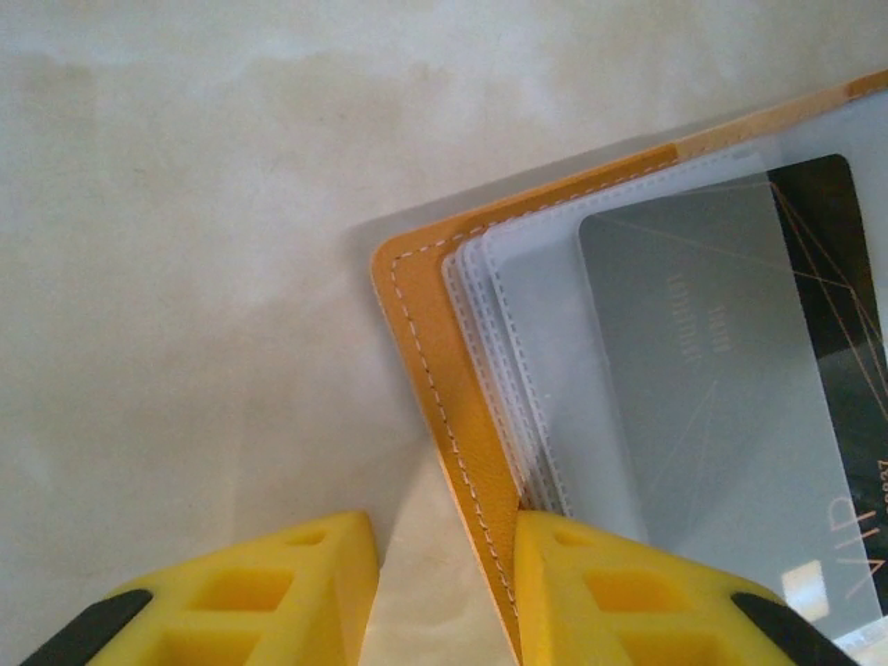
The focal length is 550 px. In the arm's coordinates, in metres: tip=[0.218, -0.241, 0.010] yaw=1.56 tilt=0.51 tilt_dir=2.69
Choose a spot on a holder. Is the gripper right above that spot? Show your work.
Holder: pixel (423, 348)
Where the gripper would land: (437, 534)
Offset right in the picture ≈ -0.003 m
Offset up in the picture ≈ 0.032 m
Picture right, in the arm's axes = (cos(yaw), sin(yaw)) = (cos(1.56), sin(1.56)) = (0.011, 1.000)
Picture up, in the arm's axes = (-sin(yaw), cos(yaw)) = (-1.000, 0.011)
Move = offset right × picture right + offset up × picture up = -0.003 × (0.011, 1.000) + 0.032 × (-1.000, 0.011) = (-0.032, -0.003) m
Goal = tip + move = (0.218, -0.241) + (-0.032, -0.003) = (0.186, -0.244) m
Distance to move = √((-0.032)² + (-0.003)²) = 0.032 m
Lined up (within 0.02 m)? 0.032 ≥ 0.02, so no
